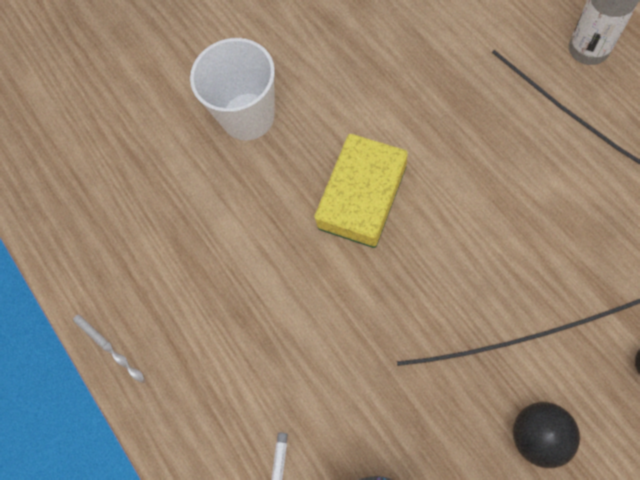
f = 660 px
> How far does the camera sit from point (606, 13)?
651 mm
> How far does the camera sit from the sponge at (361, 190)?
664 mm
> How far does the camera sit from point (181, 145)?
741 mm
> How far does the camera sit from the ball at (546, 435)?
553 mm
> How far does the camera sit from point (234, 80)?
729 mm
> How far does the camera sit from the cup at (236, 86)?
737 mm
